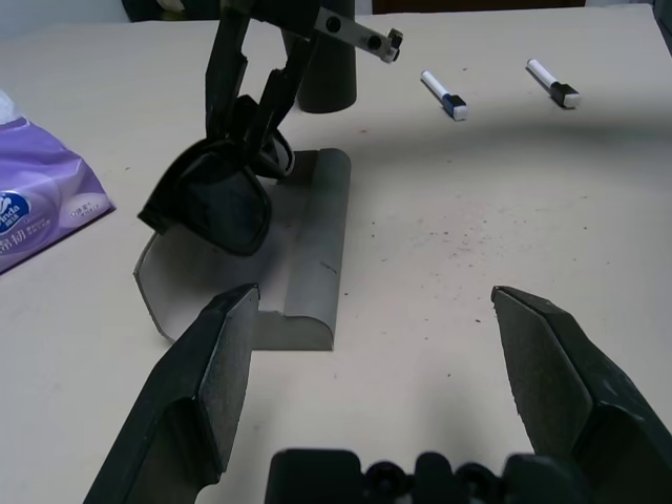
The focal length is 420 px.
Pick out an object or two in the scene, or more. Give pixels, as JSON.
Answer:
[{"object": "open grey oblong glasses case", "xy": [306, 253]}]

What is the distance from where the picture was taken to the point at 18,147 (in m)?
0.269

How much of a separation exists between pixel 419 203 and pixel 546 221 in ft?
0.251

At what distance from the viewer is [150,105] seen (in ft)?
1.557

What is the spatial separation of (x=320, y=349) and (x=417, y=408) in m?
0.051

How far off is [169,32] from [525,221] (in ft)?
2.569

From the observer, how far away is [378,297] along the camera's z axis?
0.214 m

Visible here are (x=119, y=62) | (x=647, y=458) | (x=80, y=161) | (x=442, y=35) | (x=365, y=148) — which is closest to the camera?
(x=647, y=458)

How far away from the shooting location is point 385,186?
0.289 m

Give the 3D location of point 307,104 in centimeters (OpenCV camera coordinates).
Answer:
(-2.9, -14.5, 39.6)

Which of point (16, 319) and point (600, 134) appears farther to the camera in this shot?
point (600, 134)

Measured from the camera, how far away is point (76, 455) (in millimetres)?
170

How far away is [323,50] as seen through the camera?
14.02 inches

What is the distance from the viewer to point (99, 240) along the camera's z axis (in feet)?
0.932

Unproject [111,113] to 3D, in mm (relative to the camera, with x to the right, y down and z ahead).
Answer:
(-259, -162, 469)

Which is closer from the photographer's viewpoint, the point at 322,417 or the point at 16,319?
the point at 322,417

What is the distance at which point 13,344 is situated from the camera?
221mm

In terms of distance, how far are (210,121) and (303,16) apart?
64 mm
